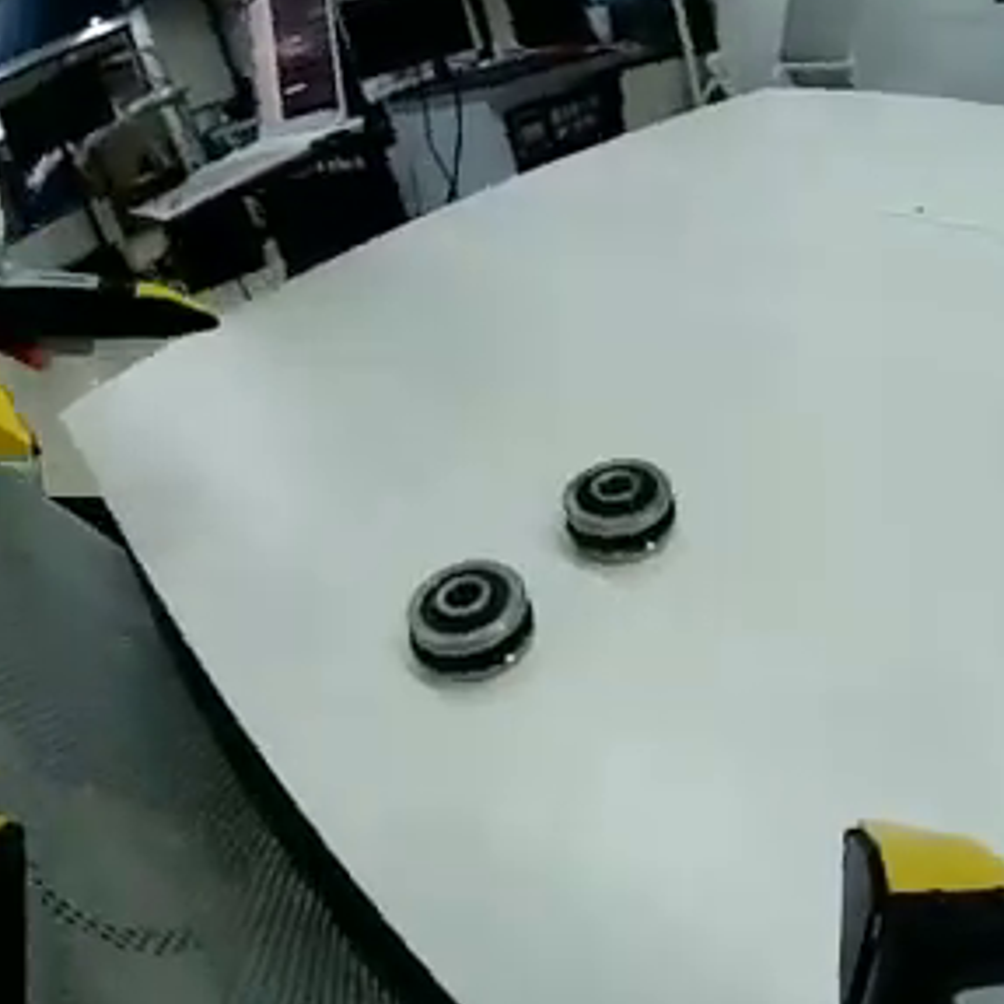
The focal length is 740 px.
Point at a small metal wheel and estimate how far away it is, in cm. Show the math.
Position in the image: (467, 610)
Opposite edges: (412, 626), (530, 612)
Apparent span = √((530 - 412)² + (626 - 612)²) = 119 px
Actual span ≈ 4.2 cm
Distance = focal length · actual span / apparent span = 740 · 4.2 / 119 = 26.1 cm
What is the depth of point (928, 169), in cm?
51.5
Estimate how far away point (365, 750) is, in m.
0.24
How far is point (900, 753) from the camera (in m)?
0.17
